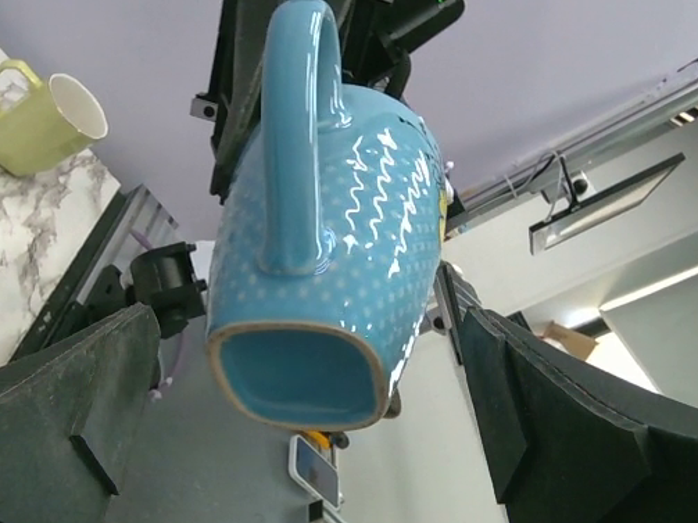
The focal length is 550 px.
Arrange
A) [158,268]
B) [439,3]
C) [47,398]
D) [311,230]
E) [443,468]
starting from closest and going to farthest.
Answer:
1. [47,398]
2. [311,230]
3. [439,3]
4. [158,268]
5. [443,468]

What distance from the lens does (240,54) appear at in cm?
22.5

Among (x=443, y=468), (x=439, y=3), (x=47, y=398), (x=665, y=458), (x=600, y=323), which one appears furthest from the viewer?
(x=600, y=323)

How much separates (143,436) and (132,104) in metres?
0.473

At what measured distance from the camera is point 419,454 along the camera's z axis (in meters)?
2.862

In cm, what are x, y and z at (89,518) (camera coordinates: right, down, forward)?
(-5.3, 5.3, 11.0)

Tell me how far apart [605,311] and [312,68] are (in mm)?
3256

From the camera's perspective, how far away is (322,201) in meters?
0.151

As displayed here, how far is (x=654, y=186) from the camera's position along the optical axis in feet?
2.490

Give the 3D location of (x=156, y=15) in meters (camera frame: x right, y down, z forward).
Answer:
(-0.264, -0.336, 0.724)

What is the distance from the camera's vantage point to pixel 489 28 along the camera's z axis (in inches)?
29.31

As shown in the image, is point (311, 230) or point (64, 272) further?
point (64, 272)

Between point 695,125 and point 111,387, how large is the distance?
3896 mm

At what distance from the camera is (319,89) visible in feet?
0.567

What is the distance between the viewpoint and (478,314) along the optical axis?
0.466ft

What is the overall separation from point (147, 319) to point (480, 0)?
0.720m

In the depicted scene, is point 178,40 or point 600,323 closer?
point 178,40

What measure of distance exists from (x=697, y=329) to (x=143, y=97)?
114.67 inches

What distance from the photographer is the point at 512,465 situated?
4.53 inches

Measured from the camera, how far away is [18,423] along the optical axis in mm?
84

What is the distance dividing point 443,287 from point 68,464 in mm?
710

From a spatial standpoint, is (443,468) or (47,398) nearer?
(47,398)

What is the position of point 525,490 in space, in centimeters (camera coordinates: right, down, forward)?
(3.5, 4.5, 10.9)
